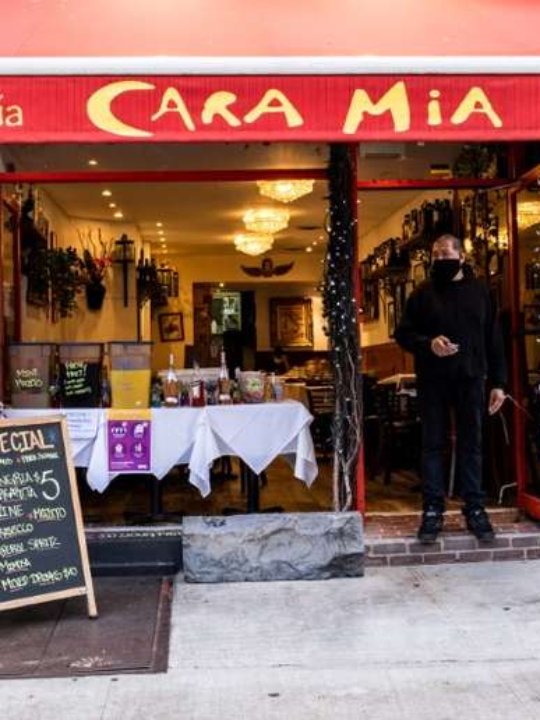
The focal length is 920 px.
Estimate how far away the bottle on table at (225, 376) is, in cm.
615.6
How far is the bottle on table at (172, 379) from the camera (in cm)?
609.8
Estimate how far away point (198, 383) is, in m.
6.082
